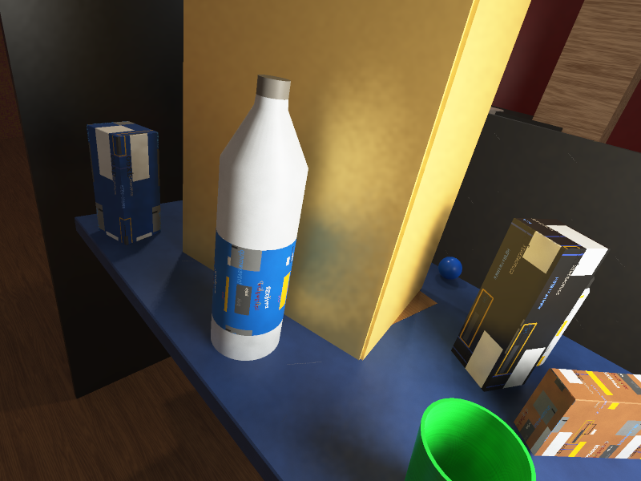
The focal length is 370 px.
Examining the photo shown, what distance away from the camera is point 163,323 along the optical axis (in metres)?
0.467

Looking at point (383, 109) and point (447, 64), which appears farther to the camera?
point (383, 109)

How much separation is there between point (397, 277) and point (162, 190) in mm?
805

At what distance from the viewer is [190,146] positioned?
52.4 cm

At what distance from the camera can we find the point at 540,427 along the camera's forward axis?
0.390 m

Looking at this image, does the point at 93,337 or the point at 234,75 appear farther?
the point at 93,337

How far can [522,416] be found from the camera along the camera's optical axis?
0.417m

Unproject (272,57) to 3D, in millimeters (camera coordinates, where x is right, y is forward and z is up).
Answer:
(-53, 403, 202)

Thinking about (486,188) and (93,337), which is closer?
(486,188)

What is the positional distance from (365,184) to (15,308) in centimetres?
161.5

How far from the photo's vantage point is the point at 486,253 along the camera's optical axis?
2.861ft

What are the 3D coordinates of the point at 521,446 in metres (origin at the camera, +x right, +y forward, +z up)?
(0.153, 0.279, -0.157)

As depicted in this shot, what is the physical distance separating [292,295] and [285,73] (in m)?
0.278

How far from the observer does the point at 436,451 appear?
327 mm

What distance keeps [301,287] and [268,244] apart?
0.138 meters

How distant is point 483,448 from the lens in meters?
0.308

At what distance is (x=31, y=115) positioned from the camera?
746 millimetres
